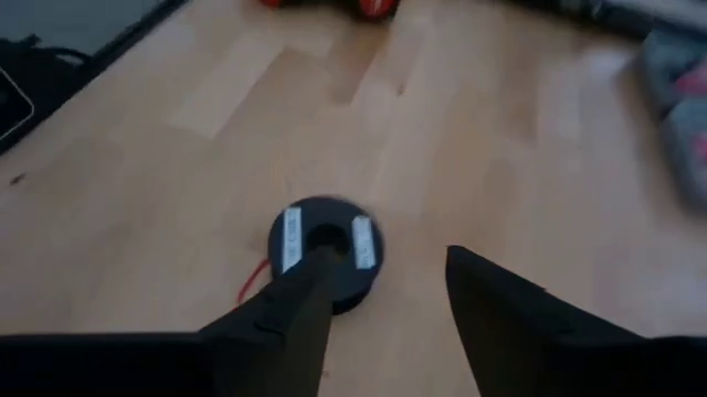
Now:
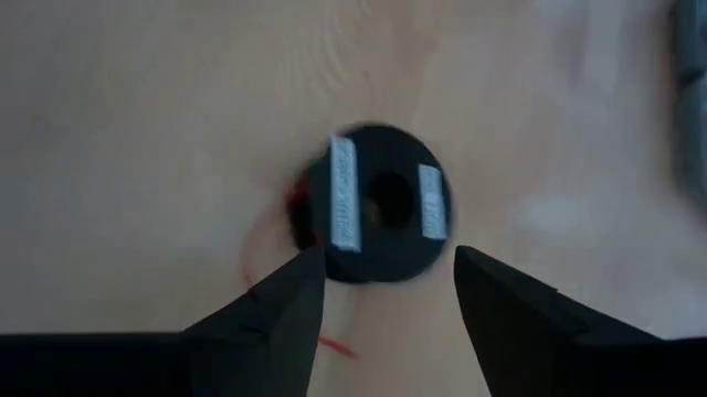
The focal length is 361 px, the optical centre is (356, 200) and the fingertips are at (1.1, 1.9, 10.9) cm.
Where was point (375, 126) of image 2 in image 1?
[319, 196]
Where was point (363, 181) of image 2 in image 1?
[305, 232]
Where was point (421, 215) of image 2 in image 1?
[354, 252]
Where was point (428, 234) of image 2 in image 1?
[360, 264]
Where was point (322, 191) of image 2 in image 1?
[276, 243]
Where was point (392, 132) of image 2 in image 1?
[330, 198]
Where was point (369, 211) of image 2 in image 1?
[328, 253]
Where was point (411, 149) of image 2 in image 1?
[344, 207]
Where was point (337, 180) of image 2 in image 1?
[287, 234]
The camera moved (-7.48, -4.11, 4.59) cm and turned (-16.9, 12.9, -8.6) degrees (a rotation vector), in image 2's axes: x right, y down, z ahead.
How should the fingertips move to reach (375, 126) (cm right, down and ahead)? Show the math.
Same point in image 1: (319, 196)
Lens distortion: small
Without the rotation = (319, 196) rotated by (16.9, -12.9, 8.6) degrees = (239, 70)
Shift in x = 239 - 375 = -136 px
Pixels from centre = 239 - 356 = -117 px
Depth = (focal length * move right - pixels from centre * move ahead) / shift = (361 * (-7.48) - (-117) * 4.59) / (-136) = (-2700.28 - (-537.03)) / (-136) = -2163.25 / (-136) = 15.9 cm
Right of the camera = (x - centre x) * depth / focal length = (375 - 356) * 15.9 / 361 = 0.8 cm
Down from the camera = (y - centre y) * depth / focal length = (126 - 200) * 15.9 / 361 = -3.3 cm
Offset = (right, down, depth) - fingertips = (0.8, -3.3, 15.9) - (1.1, 1.9, 10.9) = (-0.3, -5.2, 5.0) cm
Between the fingers? no
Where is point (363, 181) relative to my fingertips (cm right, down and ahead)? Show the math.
Same point in image 1: (305, 232)
Lens distortion: small
Without the rotation = (305, 232) rotated by (16.9, -12.9, 8.6) degrees = (219, 108)
Shift in x = 219 - 363 = -144 px
Pixels from centre = 219 - 356 = -137 px
Depth = (focal length * move right - pixels from centre * move ahead) / shift = (361 * (-7.48) - (-137) * 4.59) / (-144) = (-2700.28 - (-628.83)) / (-144) = -2071.45 / (-144) = 14.4 cm
Right of the camera = (x - centre x) * depth / focal length = (363 - 356) * 14.4 / 361 = 0.3 cm
Down from the camera = (y - centre y) * depth / focal length = (181 - 200) * 14.4 / 361 = -0.8 cm
Offset = (right, down, depth) - fingertips = (0.3, -0.8, 14.4) - (1.1, 1.9, 10.9) = (-0.8, -2.7, 3.5) cm
Between the fingers? no
